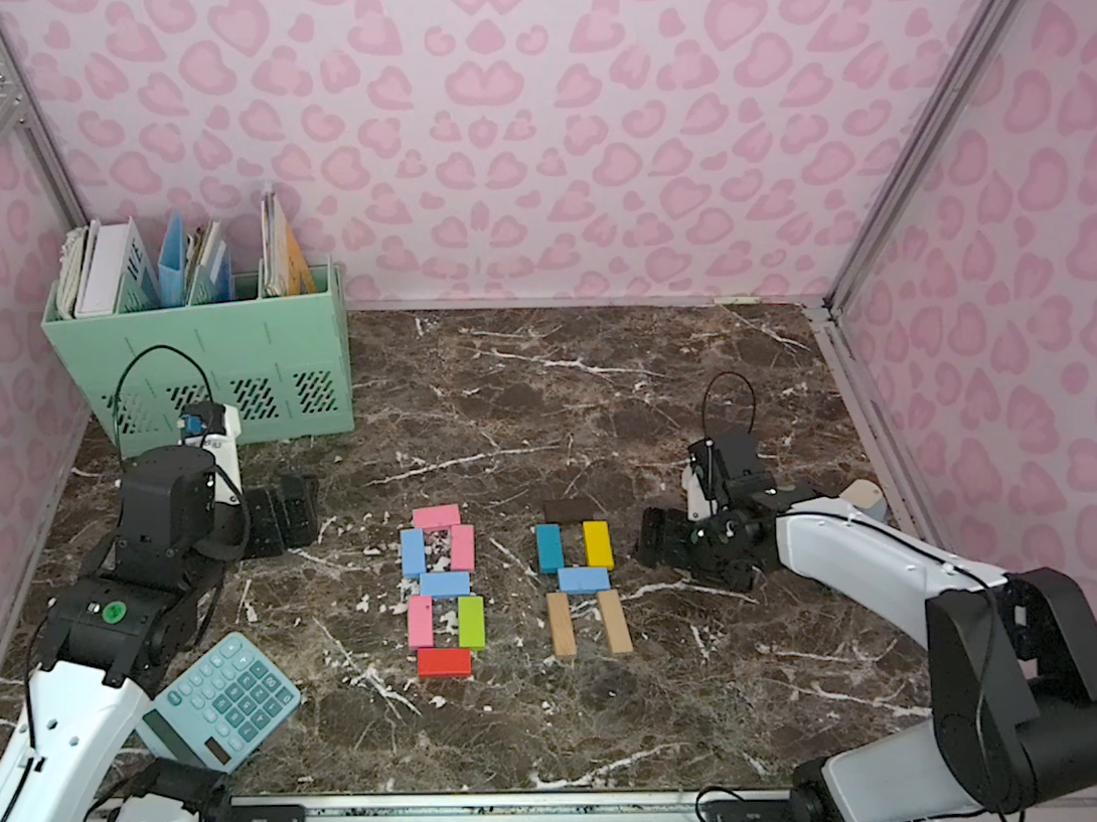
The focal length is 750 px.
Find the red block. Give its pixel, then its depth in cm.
(438, 661), 86.9 cm
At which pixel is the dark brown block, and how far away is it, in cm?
(558, 509), 99.5 cm
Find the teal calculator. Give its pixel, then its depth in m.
(237, 678), 0.844 m
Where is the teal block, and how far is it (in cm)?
(549, 535), 96.6 cm
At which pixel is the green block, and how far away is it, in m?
(471, 612), 0.901 m
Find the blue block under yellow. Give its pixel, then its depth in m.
(579, 580), 0.924 m
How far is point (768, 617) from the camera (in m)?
0.905
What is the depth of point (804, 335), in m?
1.195
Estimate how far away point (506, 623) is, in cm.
90.2
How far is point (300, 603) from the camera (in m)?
0.922
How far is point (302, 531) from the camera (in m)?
0.682
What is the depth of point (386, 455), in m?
1.060
